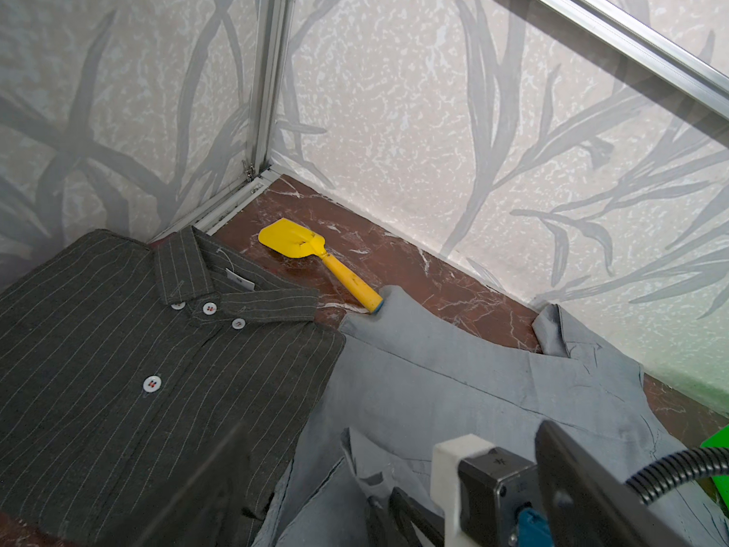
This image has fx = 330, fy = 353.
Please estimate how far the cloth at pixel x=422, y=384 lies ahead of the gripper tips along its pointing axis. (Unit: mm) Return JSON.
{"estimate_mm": 246}

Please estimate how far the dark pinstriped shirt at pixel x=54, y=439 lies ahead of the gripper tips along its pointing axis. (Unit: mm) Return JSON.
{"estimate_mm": 88}

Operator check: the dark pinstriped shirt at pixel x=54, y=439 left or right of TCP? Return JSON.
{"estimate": "left"}

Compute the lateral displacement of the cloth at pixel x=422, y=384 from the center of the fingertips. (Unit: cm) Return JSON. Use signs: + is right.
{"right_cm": 4.1}

